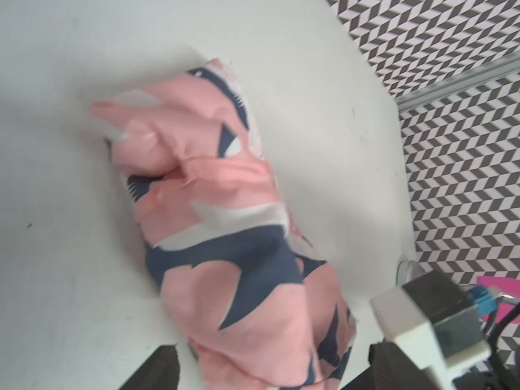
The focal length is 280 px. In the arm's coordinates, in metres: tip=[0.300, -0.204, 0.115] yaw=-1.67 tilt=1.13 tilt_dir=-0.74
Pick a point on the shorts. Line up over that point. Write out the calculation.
Shorts: pixel (229, 269)
Where the gripper would land: (114, 324)
Offset right in the picture ≈ 0.025 m
Offset up in the picture ≈ 0.025 m
Picture right, in the arm's axes = (cos(yaw), sin(yaw)) = (cos(-1.67), sin(-1.67)) = (-0.099, -0.995)
Picture up, in the arm's axes = (-sin(yaw), cos(yaw)) = (0.995, -0.099)
Move = offset right × picture right + offset up × picture up = 0.025 × (-0.099, -0.995) + 0.025 × (0.995, -0.099) = (0.022, -0.027) m
Goal = tip + move = (0.300, -0.204) + (0.022, -0.027) = (0.322, -0.231) m
Length of the move = √(0.022² + (-0.027)²) = 0.035 m
Lined up before the move (within 0.02 m)? 0.035 ≥ 0.02, so no
